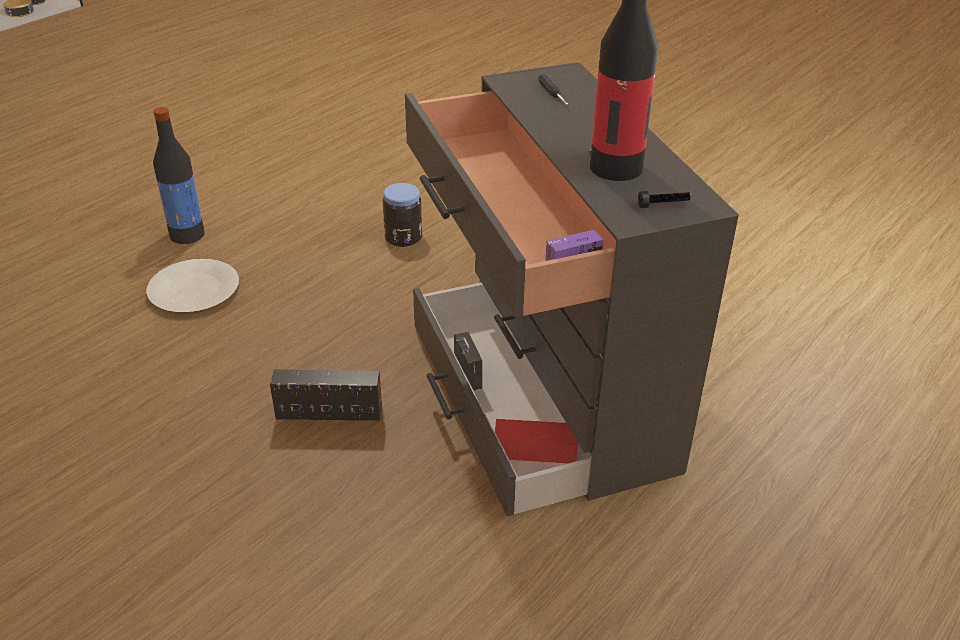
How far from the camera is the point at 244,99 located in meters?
2.691

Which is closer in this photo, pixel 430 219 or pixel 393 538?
pixel 393 538

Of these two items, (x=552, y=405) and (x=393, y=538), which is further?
(x=552, y=405)

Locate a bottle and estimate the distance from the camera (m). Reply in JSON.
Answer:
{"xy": [176, 184], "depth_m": 2.042}

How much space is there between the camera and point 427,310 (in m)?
1.797

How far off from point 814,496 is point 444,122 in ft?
2.846

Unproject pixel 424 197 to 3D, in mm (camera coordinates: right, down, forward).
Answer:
(-131, -289, 2295)

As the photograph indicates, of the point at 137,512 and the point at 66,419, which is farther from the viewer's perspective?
the point at 66,419

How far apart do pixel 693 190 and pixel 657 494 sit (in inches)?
20.32

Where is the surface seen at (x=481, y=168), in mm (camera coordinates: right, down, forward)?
(2, -247, 1590)

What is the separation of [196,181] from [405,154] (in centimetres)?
51.4

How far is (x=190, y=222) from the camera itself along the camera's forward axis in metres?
2.107

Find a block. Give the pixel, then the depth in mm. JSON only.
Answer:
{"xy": [537, 441], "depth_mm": 1598}

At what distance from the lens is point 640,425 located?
149.9 cm

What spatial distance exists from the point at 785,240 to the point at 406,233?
840 millimetres

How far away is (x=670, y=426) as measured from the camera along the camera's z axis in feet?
5.006

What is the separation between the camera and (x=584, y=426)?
148.0 cm

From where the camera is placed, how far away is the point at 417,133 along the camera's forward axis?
157.4 cm

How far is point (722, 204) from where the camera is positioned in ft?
4.347
